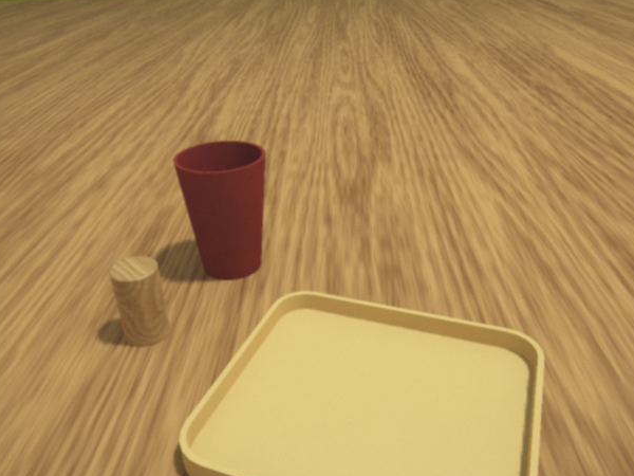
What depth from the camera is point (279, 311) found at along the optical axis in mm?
463

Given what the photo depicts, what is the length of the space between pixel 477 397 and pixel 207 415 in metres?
0.181

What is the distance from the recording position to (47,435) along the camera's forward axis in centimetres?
36.5

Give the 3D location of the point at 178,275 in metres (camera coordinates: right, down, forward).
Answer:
(-0.133, 0.036, 0.537)

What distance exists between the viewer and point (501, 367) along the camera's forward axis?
410 millimetres

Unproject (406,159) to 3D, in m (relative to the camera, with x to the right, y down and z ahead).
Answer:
(0.121, -0.107, 0.786)

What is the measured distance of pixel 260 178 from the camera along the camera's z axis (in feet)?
1.621

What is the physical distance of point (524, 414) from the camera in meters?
0.370

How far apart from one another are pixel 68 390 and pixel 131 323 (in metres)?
0.066

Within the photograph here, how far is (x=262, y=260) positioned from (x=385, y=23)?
1458 millimetres

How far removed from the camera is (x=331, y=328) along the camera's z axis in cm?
45.4

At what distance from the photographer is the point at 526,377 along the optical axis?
1.315 ft

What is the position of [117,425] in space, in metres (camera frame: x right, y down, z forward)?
(-0.134, 0.126, 0.371)

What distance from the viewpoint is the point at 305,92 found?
1.116m

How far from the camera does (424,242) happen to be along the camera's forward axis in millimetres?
580
